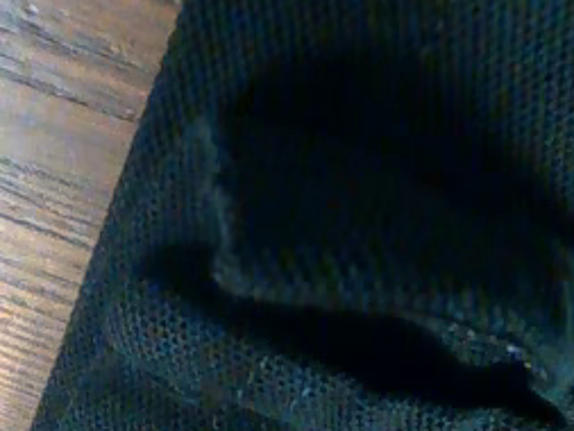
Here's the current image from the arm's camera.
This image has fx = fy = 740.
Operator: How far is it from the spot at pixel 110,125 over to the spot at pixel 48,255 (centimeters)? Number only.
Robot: 1.8
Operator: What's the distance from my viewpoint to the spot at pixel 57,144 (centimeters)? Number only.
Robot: 7.0
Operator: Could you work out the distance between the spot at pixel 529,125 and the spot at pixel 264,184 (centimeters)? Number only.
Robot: 2.3
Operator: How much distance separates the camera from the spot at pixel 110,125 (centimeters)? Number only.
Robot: 6.9
